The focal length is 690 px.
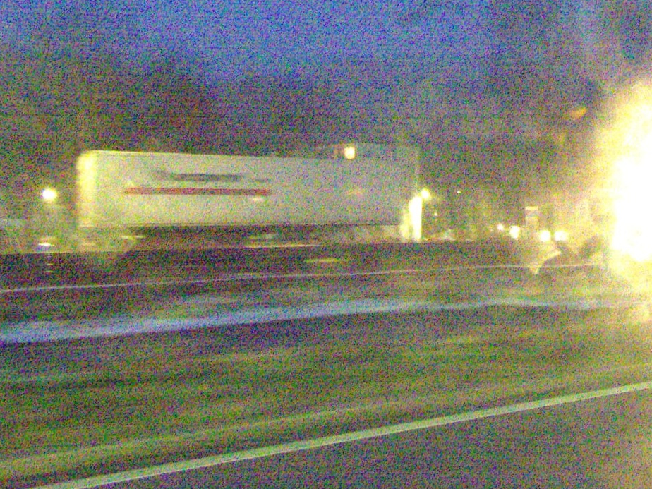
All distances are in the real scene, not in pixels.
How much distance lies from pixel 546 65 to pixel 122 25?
100.0 ft

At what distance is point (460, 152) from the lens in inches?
1728

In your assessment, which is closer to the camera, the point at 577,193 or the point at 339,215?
the point at 339,215

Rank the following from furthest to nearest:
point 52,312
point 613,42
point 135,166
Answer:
point 135,166
point 613,42
point 52,312

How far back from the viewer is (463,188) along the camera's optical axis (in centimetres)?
4619

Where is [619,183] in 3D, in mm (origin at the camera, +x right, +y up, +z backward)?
(4993, 974, -11290)

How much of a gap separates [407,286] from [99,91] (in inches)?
1199

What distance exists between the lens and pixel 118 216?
2788 cm

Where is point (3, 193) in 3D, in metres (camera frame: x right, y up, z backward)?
(-15.16, 2.40, -35.21)

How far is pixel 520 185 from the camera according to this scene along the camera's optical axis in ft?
160

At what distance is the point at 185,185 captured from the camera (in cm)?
2883

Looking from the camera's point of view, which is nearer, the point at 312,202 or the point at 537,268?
the point at 537,268

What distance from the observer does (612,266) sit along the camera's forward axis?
11.3m

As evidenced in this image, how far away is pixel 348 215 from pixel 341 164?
2.28 meters

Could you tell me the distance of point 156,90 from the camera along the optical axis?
35274 mm

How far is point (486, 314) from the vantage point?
28.4 ft

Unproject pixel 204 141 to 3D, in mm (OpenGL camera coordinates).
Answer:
(-4864, 4059, -29023)

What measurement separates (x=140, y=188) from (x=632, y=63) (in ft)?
69.0

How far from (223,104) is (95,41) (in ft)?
26.8

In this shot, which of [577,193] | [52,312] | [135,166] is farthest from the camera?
[577,193]

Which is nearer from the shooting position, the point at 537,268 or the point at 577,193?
the point at 537,268

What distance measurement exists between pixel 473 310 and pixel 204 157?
21.8m

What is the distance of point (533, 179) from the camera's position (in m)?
47.7
